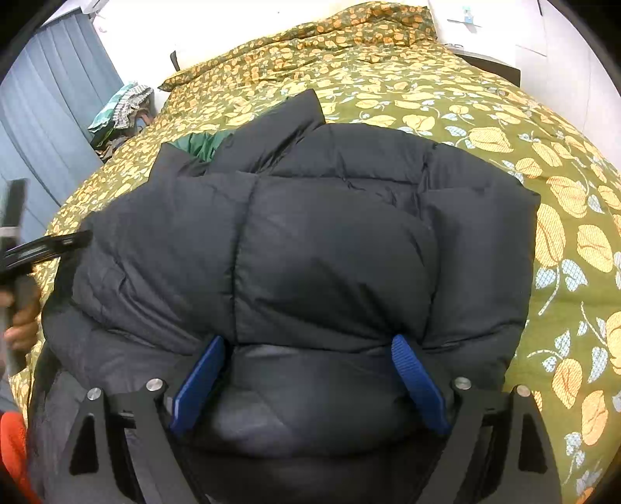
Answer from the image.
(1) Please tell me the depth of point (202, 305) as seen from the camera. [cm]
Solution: Approximately 10.1 cm.
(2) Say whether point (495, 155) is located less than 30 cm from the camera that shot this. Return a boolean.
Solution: True
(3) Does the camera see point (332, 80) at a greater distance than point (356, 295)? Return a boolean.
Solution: True
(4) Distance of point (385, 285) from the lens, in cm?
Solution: Approximately 9.3 cm.
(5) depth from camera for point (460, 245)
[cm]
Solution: Approximately 9.4 cm.
